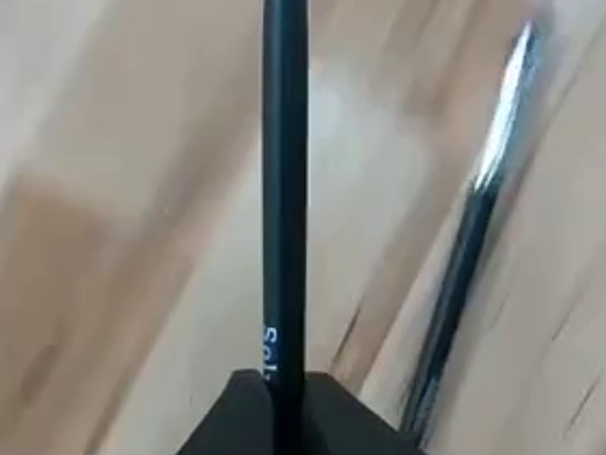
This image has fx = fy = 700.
I'd like the distance from the camera to the thin black makeup brush at (285, 134).
Somewhere near 0.097 m.
what depth is the surface at (102, 221) at
Roughly 0.146 m from the viewpoint.
For the surface at (212, 421) and the surface at (212, 218), which is farther from the camera?
The surface at (212, 218), I'd say.
How far is the surface at (259, 425) from me, looking through this camera?
Looks like 0.083 m.
I need to know: is the surface at (367, 147) over 0.2 m from the camera? Write 1 for yes and 0 for no.
0
i need the depth for the surface at (115, 173)
About 0.148 m from the camera.
Checking: how far is the surface at (274, 33) from my camera right now?
It's 0.098 m away.
How far apart are the surface at (212, 421) and the thin black makeup brush at (285, 134) in real space, point to point?
0.040 m
